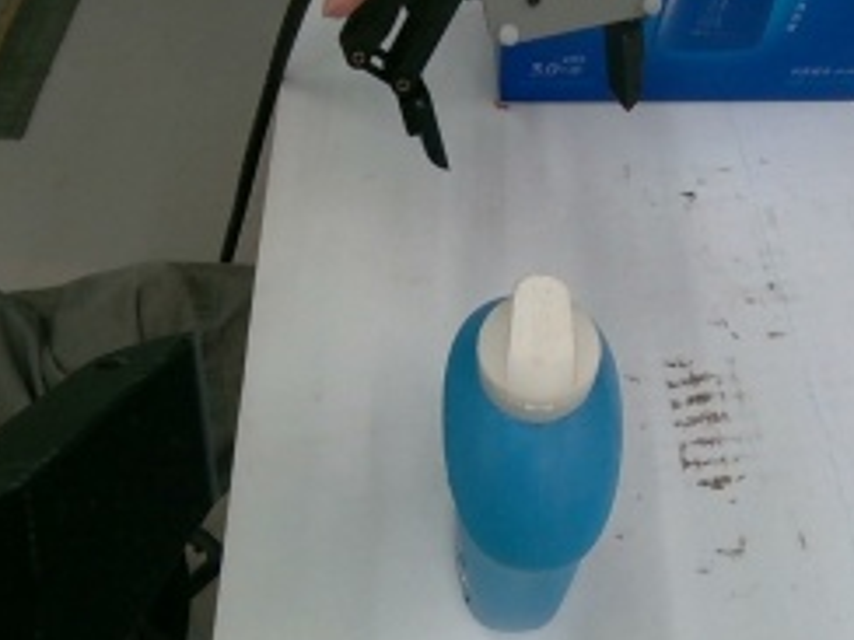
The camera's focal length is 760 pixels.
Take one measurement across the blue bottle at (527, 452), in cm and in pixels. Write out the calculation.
Real span ≈ 4.9 cm
Edge pixels: (446, 452), (617, 452)
Span in the image = 617 - 446 = 171 px
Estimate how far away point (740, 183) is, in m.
0.47
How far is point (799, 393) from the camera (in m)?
0.41
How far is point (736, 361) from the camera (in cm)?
41.4
